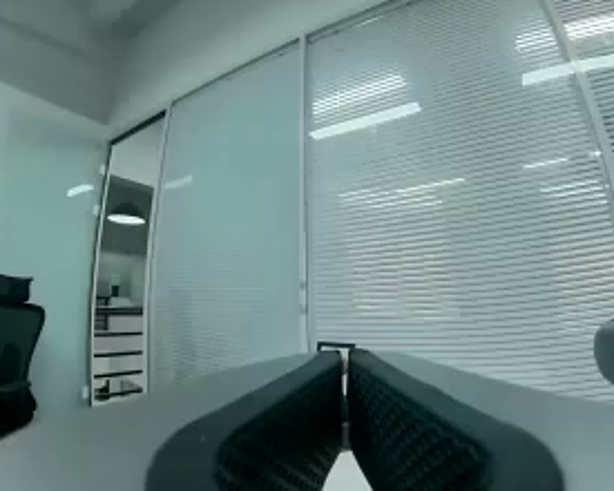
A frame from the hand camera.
[INFO] the point at [579, 306] camera range: 0.86 m
[INFO] camera-to-point at [79, 12] distance: 2.36 m
[INFO] measured depth of the point at [34, 233]: 2.26 m
